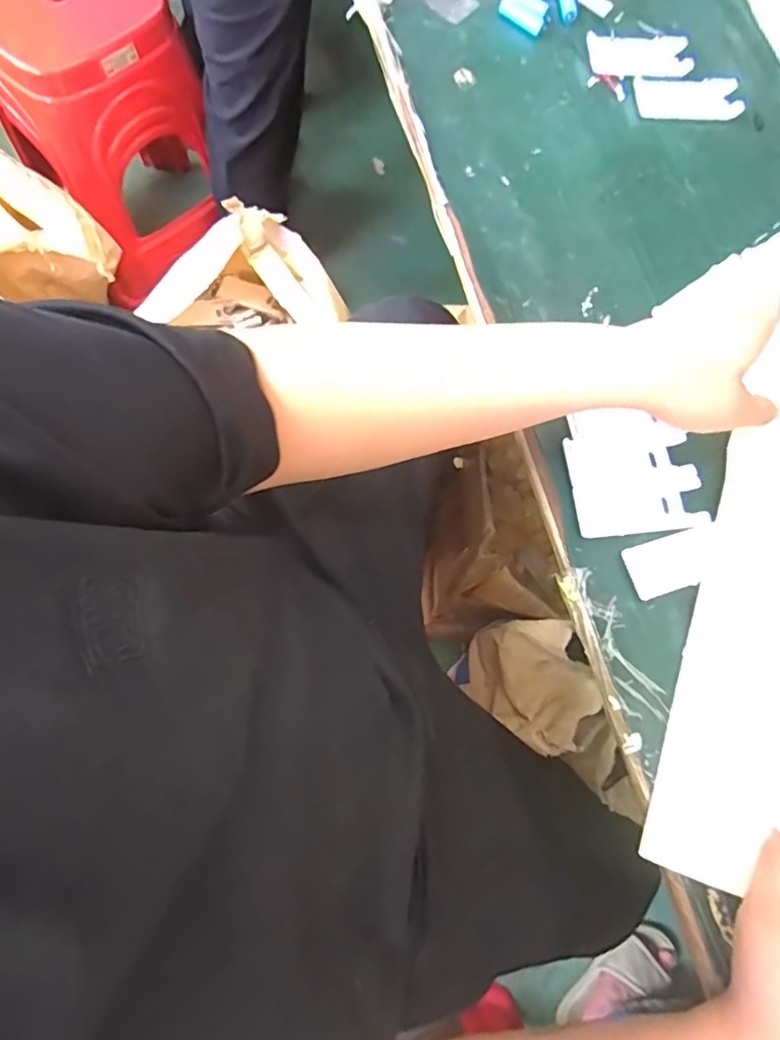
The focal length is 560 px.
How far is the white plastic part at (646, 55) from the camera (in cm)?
55.7
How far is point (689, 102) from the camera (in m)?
0.55
